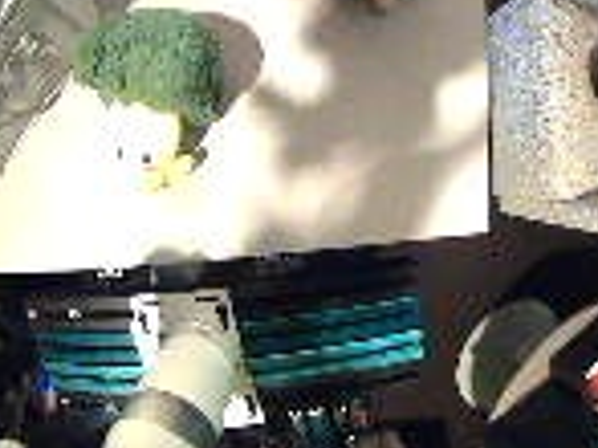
1. The spot at pixel (380, 409) or the spot at pixel (567, 173), farther from camera?
The spot at pixel (380, 409)
2. How far away from the viewer does the spot at pixel (583, 242) sit? Report lengths in centimeters.
106.7 cm
3. How far is the spot at pixel (494, 144) from where the picture was taken? Report lengths in centimeters.
93.9 cm
